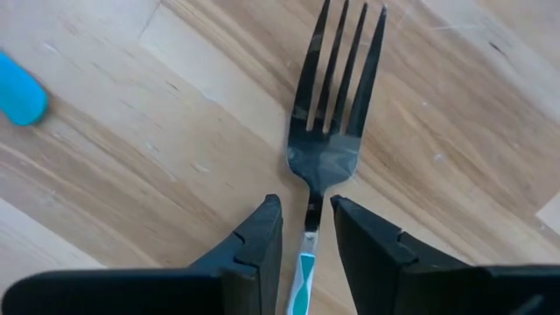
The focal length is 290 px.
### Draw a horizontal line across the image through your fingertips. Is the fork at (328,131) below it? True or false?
false

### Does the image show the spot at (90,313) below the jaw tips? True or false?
true

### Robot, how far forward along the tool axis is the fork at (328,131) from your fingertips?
around 0.6 centimeters

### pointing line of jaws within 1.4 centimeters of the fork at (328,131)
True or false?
false

